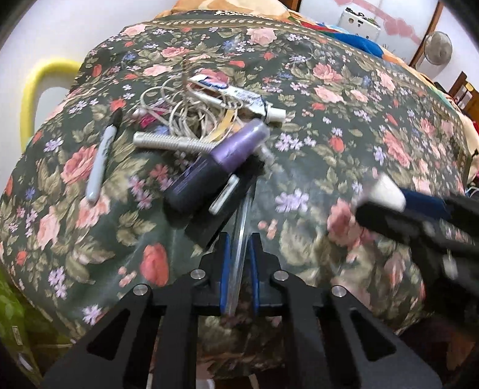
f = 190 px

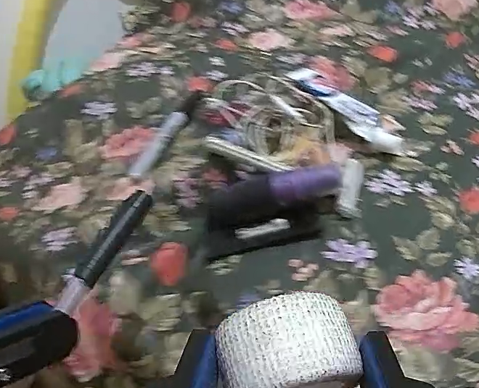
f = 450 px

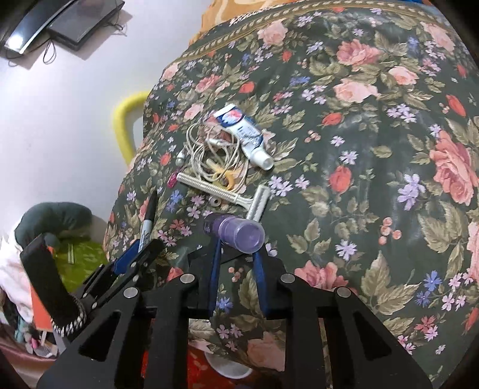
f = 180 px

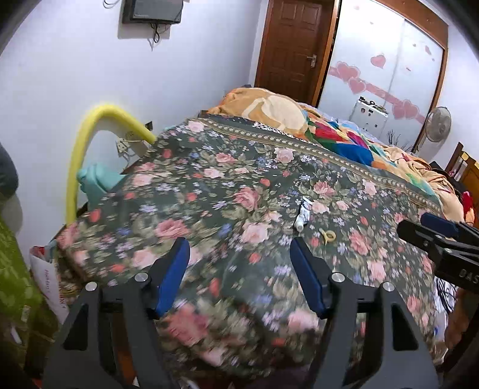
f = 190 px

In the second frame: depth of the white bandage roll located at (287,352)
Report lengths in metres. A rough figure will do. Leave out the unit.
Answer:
0.10
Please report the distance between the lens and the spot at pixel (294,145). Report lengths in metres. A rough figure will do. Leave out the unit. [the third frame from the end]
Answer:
0.32
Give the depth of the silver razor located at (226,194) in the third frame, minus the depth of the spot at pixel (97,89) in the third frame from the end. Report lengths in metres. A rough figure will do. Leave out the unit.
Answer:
-0.21
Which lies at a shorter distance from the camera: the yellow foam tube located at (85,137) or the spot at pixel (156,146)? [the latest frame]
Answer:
spot at pixel (156,146)
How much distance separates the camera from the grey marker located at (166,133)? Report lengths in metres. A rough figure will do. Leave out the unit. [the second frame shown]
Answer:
0.33
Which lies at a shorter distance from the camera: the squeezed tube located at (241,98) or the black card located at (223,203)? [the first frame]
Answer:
black card
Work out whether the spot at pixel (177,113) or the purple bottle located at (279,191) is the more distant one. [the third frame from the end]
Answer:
spot at pixel (177,113)
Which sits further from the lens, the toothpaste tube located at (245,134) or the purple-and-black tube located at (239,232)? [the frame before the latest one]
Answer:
toothpaste tube
